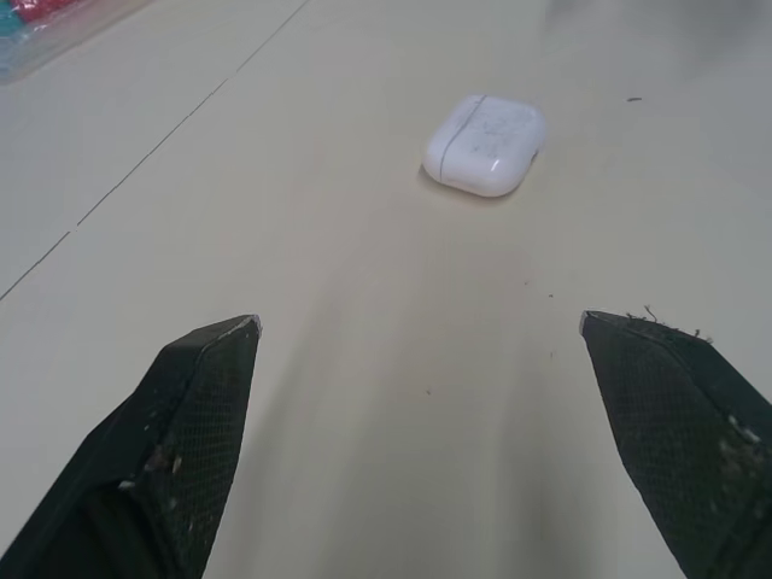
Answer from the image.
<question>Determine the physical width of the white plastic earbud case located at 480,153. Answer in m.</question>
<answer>0.043 metres</answer>
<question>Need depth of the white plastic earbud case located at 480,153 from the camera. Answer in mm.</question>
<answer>199 millimetres</answer>
